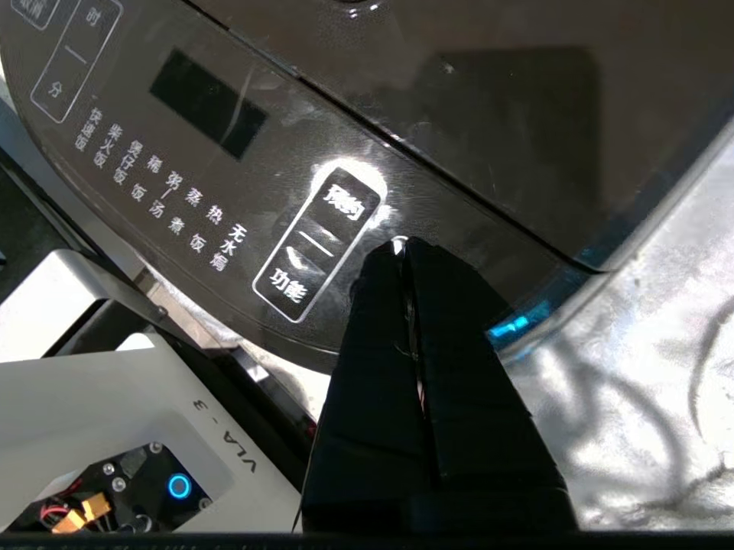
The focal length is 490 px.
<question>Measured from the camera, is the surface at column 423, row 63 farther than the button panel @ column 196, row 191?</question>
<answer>No</answer>
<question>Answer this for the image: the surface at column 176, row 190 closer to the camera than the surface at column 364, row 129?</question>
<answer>No</answer>
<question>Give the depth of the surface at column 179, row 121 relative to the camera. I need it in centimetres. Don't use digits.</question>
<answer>Sixteen centimetres</answer>
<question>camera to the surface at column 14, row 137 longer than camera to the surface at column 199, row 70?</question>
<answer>Yes</answer>
